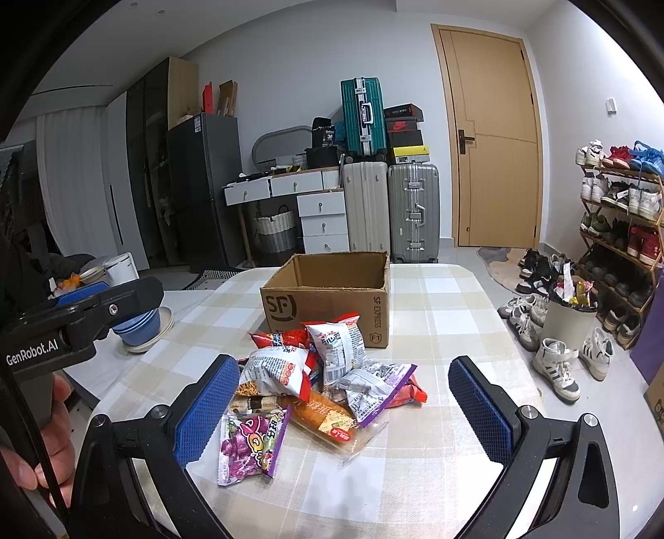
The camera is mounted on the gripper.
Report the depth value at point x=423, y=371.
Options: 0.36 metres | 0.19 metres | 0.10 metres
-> 0.36 metres
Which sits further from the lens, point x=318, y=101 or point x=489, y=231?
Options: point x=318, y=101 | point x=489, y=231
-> point x=489, y=231
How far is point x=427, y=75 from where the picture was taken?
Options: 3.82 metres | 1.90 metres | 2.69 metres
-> 1.90 metres
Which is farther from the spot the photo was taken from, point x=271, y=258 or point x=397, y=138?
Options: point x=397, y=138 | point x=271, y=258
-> point x=271, y=258
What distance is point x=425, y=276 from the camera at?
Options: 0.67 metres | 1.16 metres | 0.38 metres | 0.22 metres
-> 0.67 metres
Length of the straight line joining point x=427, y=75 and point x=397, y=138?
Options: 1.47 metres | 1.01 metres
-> 1.01 metres
